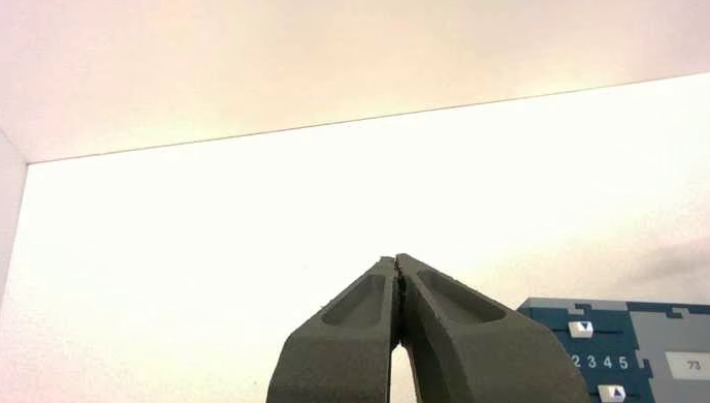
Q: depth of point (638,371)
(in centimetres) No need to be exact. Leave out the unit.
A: 40
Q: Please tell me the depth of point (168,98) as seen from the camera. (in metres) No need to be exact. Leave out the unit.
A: 0.55
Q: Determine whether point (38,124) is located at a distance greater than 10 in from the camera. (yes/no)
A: yes
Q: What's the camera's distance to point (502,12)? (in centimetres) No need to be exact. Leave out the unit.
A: 56
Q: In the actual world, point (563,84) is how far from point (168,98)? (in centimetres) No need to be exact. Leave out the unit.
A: 58
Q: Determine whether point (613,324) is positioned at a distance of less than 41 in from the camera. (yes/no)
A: yes
